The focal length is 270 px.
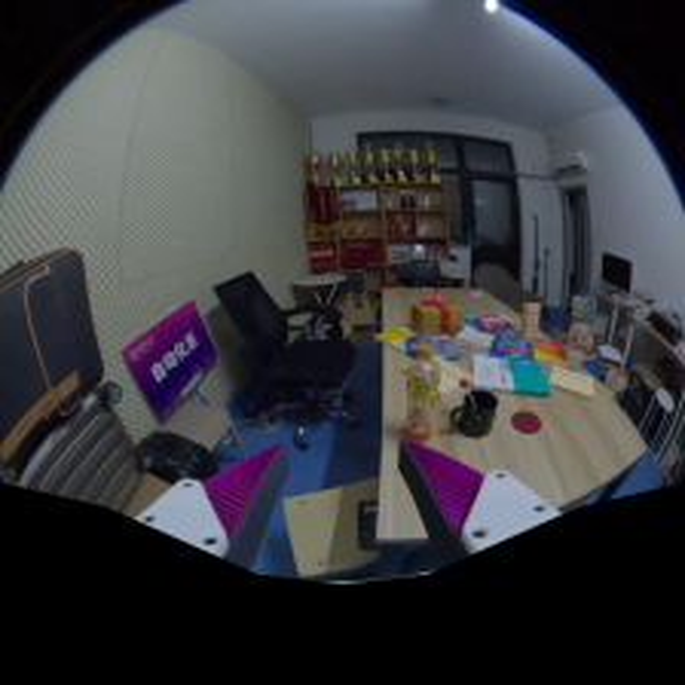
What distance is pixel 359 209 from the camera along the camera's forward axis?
3146mm

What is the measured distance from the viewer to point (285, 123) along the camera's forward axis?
228.1 centimetres

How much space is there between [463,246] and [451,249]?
21.0 cm

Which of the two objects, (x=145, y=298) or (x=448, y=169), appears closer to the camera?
(x=145, y=298)

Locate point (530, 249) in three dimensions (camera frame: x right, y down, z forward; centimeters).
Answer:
(282.1, -138.2, 309.7)

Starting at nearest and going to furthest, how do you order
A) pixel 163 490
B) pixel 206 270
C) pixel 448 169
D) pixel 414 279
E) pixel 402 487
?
1. pixel 402 487
2. pixel 163 490
3. pixel 206 270
4. pixel 414 279
5. pixel 448 169

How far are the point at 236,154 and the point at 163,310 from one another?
1388 millimetres

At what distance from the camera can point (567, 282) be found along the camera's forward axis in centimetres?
302.2

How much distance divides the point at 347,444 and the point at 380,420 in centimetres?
32.5

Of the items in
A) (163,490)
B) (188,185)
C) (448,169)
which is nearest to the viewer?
(163,490)

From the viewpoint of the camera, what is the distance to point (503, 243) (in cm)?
318.5

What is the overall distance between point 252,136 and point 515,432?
2668 mm

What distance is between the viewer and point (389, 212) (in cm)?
308.5

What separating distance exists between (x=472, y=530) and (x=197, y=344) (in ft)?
5.248

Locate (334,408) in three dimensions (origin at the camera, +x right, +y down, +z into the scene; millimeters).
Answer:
(-55, 469, 1839)

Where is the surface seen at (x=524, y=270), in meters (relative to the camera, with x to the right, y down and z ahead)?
(2.735, -1.064, 3.242)

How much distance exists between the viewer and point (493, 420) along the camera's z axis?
1.737ft

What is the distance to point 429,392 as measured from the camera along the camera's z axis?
0.489m

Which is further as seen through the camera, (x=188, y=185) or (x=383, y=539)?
(x=188, y=185)

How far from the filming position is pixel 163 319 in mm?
1143

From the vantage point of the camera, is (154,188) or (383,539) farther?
(154,188)

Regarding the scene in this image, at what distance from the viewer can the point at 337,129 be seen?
9.435 feet

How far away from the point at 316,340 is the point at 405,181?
240.3 cm
